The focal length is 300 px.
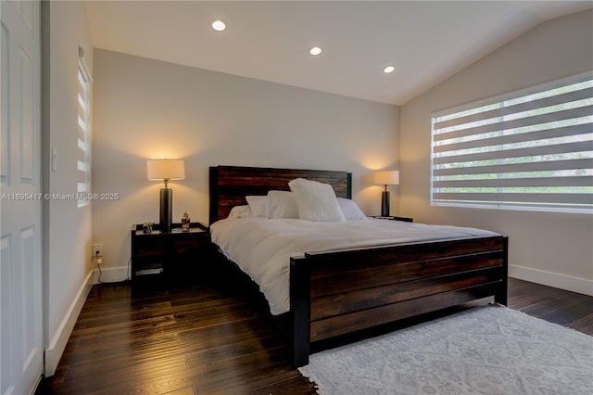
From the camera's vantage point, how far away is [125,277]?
3271mm

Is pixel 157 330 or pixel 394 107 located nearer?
pixel 157 330

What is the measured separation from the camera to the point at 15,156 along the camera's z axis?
3.98ft

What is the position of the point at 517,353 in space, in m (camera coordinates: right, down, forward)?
(1.39, 0.98, 1.86)

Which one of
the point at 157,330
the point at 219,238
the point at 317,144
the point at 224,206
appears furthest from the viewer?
the point at 317,144

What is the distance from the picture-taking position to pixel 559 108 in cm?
321

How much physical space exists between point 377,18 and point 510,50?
190 centimetres

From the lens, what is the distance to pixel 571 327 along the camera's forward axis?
7.33 ft

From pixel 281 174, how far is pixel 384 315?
2406mm

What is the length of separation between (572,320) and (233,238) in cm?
287

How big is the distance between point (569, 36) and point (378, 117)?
2.36 metres

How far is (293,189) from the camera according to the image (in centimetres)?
335

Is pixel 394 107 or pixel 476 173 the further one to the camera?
pixel 394 107

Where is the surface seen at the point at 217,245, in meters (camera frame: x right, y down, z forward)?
(-0.84, 0.51, 3.15)

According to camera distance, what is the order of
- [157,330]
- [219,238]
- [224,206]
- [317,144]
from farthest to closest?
1. [317,144]
2. [224,206]
3. [219,238]
4. [157,330]

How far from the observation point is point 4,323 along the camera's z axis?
1.12 m

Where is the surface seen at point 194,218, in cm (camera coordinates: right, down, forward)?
(-124, 25, 360)

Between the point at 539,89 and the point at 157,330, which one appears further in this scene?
the point at 539,89

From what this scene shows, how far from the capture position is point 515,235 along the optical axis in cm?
358

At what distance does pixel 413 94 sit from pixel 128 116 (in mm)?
4057

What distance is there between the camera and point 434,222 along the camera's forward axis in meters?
4.57

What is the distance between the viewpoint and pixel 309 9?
2787mm

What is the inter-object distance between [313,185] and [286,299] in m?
1.80
